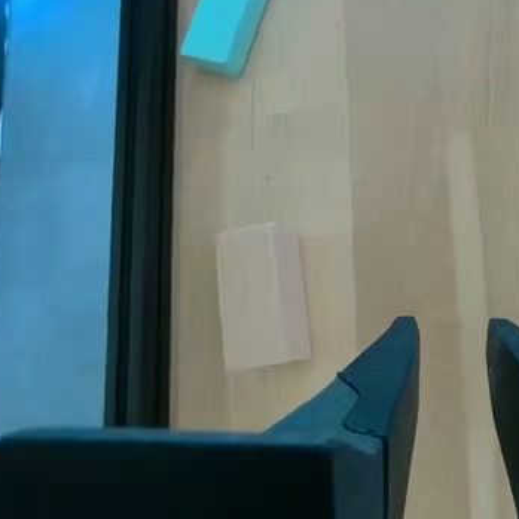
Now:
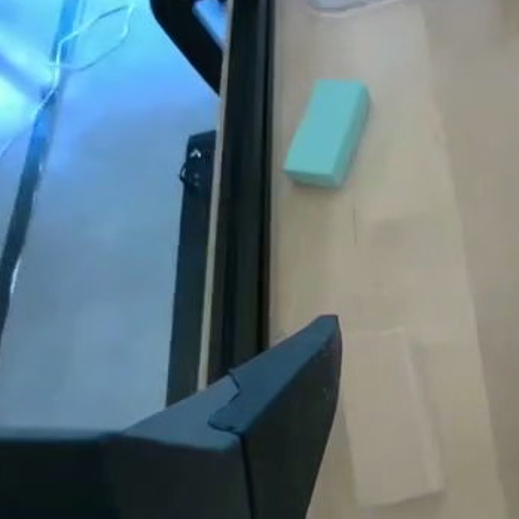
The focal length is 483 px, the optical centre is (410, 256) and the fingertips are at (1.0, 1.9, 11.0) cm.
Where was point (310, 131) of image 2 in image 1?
[208, 11]
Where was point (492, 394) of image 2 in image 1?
[360, 283]
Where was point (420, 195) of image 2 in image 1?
[314, 88]
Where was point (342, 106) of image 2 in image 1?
out of view
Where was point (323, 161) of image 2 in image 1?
[219, 47]
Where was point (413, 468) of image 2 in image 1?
[284, 340]
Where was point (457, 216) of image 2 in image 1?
[347, 113]
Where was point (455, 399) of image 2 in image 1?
[327, 285]
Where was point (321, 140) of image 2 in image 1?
[218, 23]
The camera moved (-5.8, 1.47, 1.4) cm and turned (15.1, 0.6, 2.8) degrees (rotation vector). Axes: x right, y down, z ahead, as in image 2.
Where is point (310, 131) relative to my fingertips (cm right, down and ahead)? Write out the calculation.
Same point in image 1: (208, 11)
Lens distortion: small
With the camera's turn undone = (208, 11) rotated by (-15.1, -0.6, -2.8) degrees = (212, 163)
Disparity in x = 212 − 310 = -98 px
Pixels from centre = 212 − 410 = -198 px
Depth = (focal length × move right − pixels from centre × move ahead) ÷ disparity = (483 × (-5.8) − (-198) × 1.4) ÷ (-98) = (-2801.4 − (-277.2)) ÷ (-98) = -2524.2 ÷ (-98) = 25.8 cm
Right of the camera = (x − centre x) × depth ÷ focal length = (310 − 410) × 25.8 ÷ 483 = -5.3 cm
Down from the camera = (y − centre y) × depth ÷ focal length = (131 − 256) × 25.8 ÷ 483 = -6.7 cm
Offset = (right, down, depth) − fingertips = (-5.3, -6.7, 25.8) − (1.0, 1.9, 11.0) = (-6.3, -8.6, 14.8) cm
Between the fingers? no
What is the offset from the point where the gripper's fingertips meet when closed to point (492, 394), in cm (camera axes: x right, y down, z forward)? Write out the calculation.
Same point in image 1: (360, 283)
Lens distortion: small
With the camera's turn undone = (360, 283) rotated by (-15.1, -0.6, -2.8) degrees = (357, 419)
Disparity in x = 357 − 492 = -135 px
Pixels from centre = 357 − 410 = -53 px
Depth = (focal length × move right − pixels from centre × move ahead) ÷ disparity = (483 × (-5.8) − (-53) × 1.4) ÷ (-135) = (-2801.4 − (-74.2)) ÷ (-135) = -2727.2 ÷ (-135) = 20.2 cm
Right of the camera = (x − centre x) × depth ÷ focal length = (492 − 410) × 20.2 ÷ 483 = 3.4 cm
Down from the camera = (y − centre y) × depth ÷ focal length = (394 − 256) × 20.2 ÷ 483 = 5.8 cm
Offset = (right, down, depth) − fingertips = (3.4, 5.8, 20.2) − (1.0, 1.9, 11.0) = (2.4, 3.9, 9.2) cm
Between the fingers? no
